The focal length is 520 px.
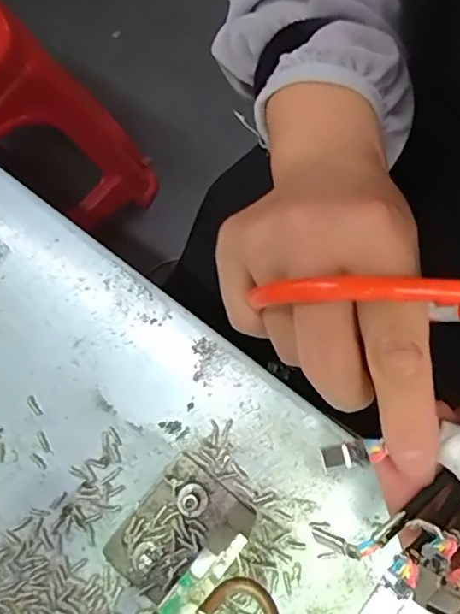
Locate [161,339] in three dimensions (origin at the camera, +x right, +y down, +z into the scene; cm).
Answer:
(-2.9, 1.4, 23.1)

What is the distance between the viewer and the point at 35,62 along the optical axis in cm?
67.8

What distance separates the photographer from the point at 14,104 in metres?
0.683

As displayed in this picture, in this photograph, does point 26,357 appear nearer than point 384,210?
No

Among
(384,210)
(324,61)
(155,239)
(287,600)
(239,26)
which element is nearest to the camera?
(384,210)

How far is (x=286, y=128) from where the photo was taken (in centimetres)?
23.4

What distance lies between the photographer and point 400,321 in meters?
0.148

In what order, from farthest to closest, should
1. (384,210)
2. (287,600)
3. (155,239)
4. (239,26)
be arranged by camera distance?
(155,239), (239,26), (287,600), (384,210)

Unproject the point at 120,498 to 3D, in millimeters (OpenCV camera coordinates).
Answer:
(-44, 78, 223)

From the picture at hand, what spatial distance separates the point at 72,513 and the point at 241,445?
0.244ft

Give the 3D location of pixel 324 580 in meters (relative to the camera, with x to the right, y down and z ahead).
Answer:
(0.038, 0.107, 0.206)

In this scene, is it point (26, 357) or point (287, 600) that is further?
point (26, 357)

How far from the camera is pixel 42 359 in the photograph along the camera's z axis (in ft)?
0.779

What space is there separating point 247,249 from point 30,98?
63.5 cm

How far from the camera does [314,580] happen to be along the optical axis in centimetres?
20.7

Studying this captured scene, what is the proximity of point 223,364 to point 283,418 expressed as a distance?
0.034 meters

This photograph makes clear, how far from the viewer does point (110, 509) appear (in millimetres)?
222

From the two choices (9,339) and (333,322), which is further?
(9,339)

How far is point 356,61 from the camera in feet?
0.745

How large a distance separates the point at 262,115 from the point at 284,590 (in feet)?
0.695

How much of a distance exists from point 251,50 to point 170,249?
0.877 m

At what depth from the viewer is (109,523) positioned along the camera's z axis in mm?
221

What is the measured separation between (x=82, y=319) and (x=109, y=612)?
11.8 centimetres
